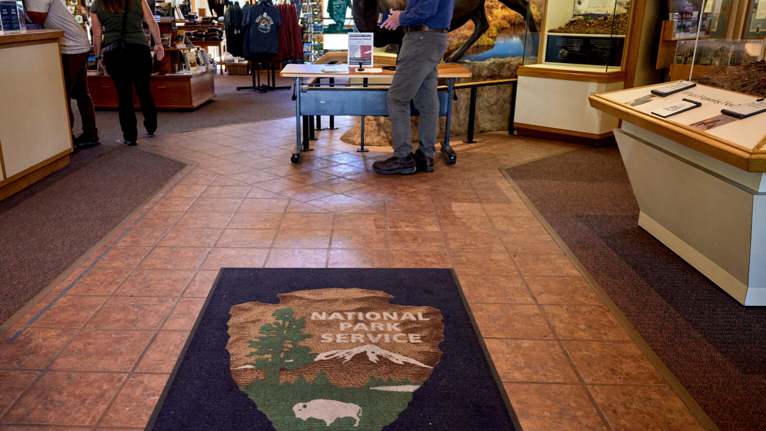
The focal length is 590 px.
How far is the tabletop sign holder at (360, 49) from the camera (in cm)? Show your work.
Endpoints: (356, 32), (356, 65)
True size ≈ 27.6 cm
Size in the image = 65 - 32 = 33 px
Depth = focal length · true size / size in the image = 590 · 27.6 / 33 = 493.5 cm
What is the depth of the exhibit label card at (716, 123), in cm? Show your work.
Endpoints: (689, 124), (736, 119)
True size ≈ 21.0 cm
Size in the image = √((736 - 689)² + (124 - 119)²) = 47 px
Depth = focal length · true size / size in the image = 590 · 21.0 / 47 = 263.6 cm
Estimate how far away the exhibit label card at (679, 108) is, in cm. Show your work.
Endpoints: (656, 115), (698, 101)
True size ≈ 21.4 cm
Size in the image = √((698 - 656)² + (115 - 101)²) = 44 px
Depth = focal length · true size / size in the image = 590 · 21.4 / 44 = 287.0 cm
